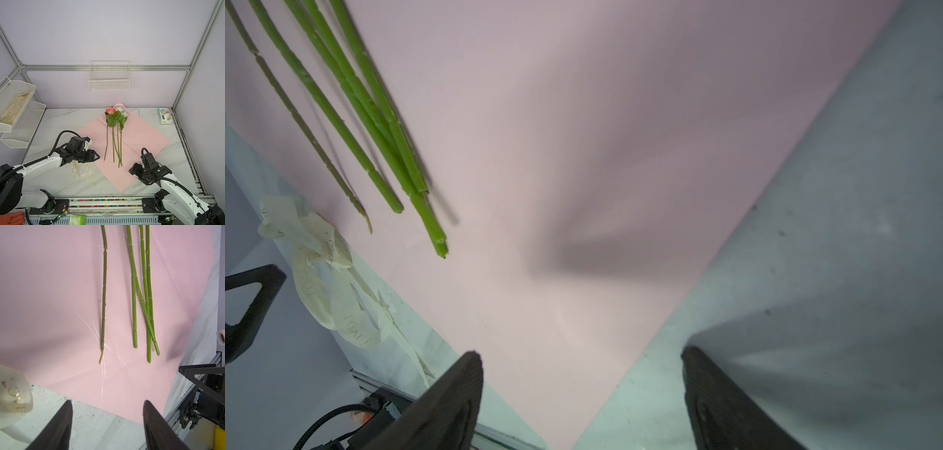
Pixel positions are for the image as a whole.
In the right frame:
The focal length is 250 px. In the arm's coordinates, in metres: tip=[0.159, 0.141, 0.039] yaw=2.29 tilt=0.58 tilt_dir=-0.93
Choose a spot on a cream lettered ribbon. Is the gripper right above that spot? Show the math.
Cream lettered ribbon: at (326, 280)
Spot straight below the gripper: (602, 323)
Error right in the image ≈ -0.381 m
Error up in the image ≈ -0.120 m (measured parallel to the ground, though from here the point appears above the landing spot)
Image right, in the arm's axes = (cos(yaw), sin(yaw)) = (cos(2.29), sin(2.29)) = (-0.659, 0.752)
Image up, in the arm's axes = (-sin(yaw), cos(yaw)) = (-0.752, -0.659)
Move = error right × image right + error up × image up = -0.381 × (-0.659, 0.752) + (-0.120) × (-0.752, -0.659) = (0.341, -0.207) m
New position = tip + move = (0.159, 0.141) + (0.341, -0.207) = (0.500, -0.066) m
Length of the move = √(0.341² + (-0.207)²) = 0.399 m
Lined up (within 0.02 m)? 0.399 ≥ 0.02, so no
